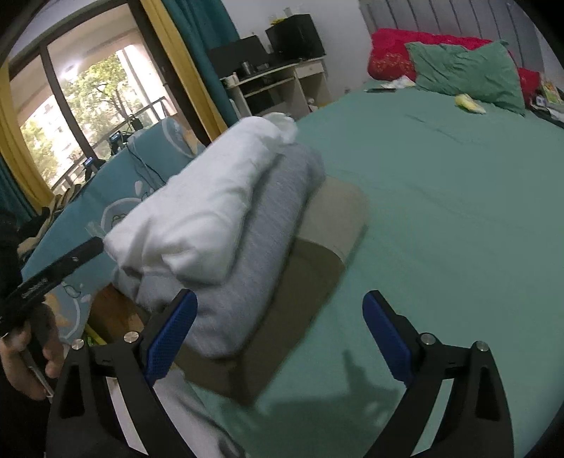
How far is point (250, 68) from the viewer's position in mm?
1238

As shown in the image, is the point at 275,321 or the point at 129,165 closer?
the point at 275,321

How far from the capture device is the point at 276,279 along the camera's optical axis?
18.9 cm

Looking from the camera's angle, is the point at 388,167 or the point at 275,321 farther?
the point at 388,167

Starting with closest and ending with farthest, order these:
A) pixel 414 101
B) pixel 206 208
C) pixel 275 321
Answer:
pixel 206 208, pixel 275 321, pixel 414 101

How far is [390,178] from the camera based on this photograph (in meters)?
0.34

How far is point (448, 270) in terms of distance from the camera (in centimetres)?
19.2

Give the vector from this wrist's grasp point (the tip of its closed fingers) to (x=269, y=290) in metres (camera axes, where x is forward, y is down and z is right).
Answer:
(0.050, 0.011, -0.011)

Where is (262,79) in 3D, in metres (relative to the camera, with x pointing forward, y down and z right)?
(1.281, -1.116, -0.140)

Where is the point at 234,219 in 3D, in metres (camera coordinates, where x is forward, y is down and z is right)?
(0.161, -0.011, -0.035)

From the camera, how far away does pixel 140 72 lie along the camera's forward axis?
6.109 feet

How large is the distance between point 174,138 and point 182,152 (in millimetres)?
72

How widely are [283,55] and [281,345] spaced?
195.9cm

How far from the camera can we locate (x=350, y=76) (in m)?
1.41

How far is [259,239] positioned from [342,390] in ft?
0.51

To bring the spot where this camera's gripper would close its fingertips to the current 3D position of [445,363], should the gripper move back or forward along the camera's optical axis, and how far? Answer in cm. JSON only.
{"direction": "back", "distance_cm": 8.1}

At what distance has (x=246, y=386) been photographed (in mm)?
167

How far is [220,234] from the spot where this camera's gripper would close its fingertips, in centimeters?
6.0

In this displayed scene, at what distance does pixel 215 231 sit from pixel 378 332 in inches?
4.68

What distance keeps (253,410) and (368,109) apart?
0.87 meters

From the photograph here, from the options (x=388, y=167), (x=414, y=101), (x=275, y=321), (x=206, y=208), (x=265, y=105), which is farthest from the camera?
(x=265, y=105)

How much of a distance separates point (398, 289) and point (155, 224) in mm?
245

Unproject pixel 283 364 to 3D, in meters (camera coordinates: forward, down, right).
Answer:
(0.188, 0.129, 0.002)

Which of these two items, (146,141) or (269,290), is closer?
(269,290)

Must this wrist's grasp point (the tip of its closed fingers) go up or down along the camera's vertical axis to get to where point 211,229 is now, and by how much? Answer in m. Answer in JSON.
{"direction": "up", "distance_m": 0.040}

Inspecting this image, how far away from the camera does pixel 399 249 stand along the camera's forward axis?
0.24 metres

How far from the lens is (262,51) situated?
1.29 metres
